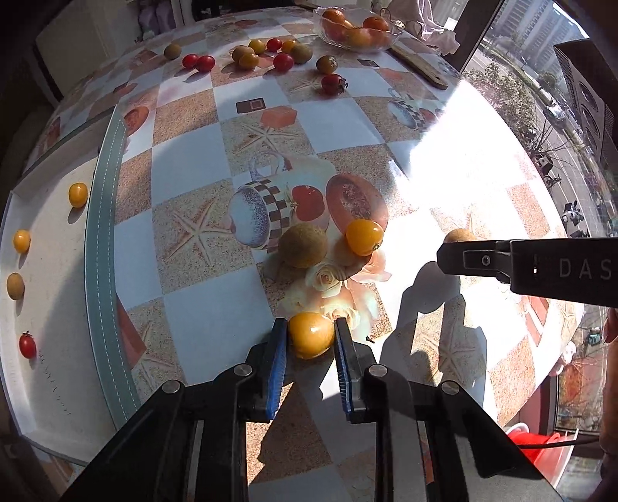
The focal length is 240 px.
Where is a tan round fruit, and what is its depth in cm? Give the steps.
Location: (303, 246)
Edge pixels: (280, 256), (325, 235)
Size in pixels = √((325 - 280)² + (256 - 235)²) = 50 px
Physical size ≈ 2.6 cm
Depth = focal length × physical size / size in pixels = 240 × 2.6 / 50 = 12.5 cm
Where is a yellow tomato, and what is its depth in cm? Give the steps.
Location: (363, 234)
Edge pixels: (345, 235), (382, 240)
Size in pixels = √((382 - 345)² + (240 - 235)²) = 37 px
Physical size ≈ 2.2 cm
Depth = focal length × physical size / size in pixels = 240 × 2.2 / 37 = 14.3 cm
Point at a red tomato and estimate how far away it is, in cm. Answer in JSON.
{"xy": [284, 61], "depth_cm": 17.9}
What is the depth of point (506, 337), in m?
0.138
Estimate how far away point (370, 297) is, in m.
0.139
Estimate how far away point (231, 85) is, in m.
0.183
